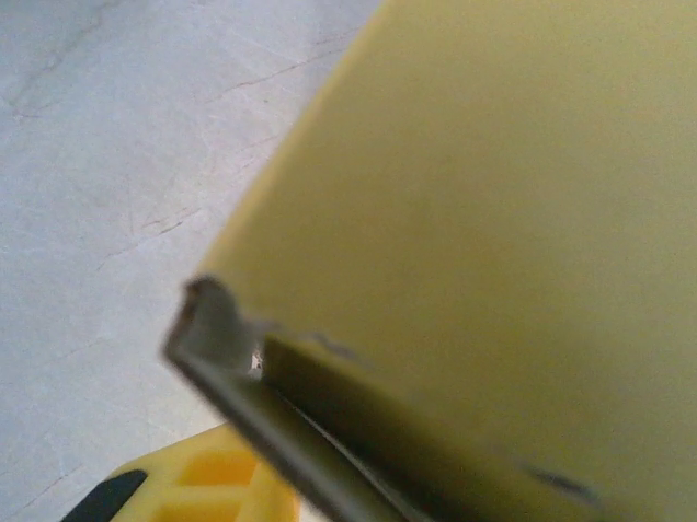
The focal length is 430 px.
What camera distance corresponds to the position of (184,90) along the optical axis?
168mm

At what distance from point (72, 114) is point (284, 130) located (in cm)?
7.8

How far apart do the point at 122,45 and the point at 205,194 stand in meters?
0.073

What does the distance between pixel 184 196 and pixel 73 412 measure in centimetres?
7.9

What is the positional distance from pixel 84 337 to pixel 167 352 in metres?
0.026

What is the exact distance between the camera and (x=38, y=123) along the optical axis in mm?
154

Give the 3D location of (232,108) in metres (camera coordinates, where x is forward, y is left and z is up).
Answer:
(0.170, 0.046, 0.060)

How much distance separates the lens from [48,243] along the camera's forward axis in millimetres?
142

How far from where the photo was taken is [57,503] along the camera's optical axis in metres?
0.122

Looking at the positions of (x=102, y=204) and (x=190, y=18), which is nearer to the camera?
(x=102, y=204)

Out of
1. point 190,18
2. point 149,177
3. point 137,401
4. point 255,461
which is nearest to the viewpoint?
point 255,461

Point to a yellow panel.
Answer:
[491, 196]

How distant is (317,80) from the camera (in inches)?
7.09

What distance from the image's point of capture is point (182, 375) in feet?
0.444

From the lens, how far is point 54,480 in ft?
0.405

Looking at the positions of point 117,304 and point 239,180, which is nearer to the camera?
point 117,304

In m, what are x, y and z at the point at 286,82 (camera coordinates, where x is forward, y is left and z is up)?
(0.177, 0.026, 0.074)

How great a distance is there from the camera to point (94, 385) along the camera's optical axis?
0.133 m
